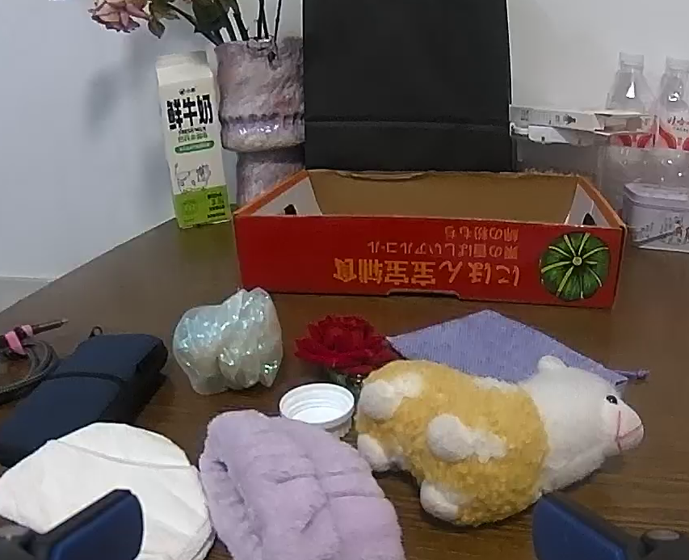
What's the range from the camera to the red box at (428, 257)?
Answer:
0.488 m
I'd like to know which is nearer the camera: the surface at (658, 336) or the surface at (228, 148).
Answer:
the surface at (658, 336)
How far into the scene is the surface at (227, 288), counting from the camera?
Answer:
0.560 m
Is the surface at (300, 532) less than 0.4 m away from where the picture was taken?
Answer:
yes
